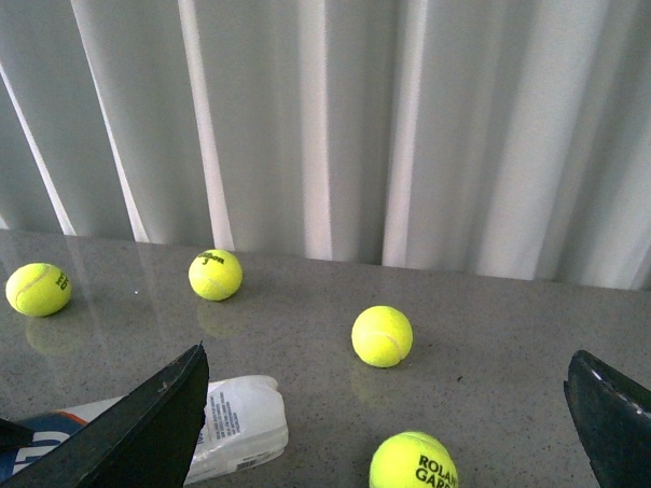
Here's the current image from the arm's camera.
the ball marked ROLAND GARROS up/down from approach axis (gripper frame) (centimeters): 21.0 down
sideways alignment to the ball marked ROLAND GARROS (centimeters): 3.9 to the right
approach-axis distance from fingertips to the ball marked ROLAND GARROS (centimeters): 10.9
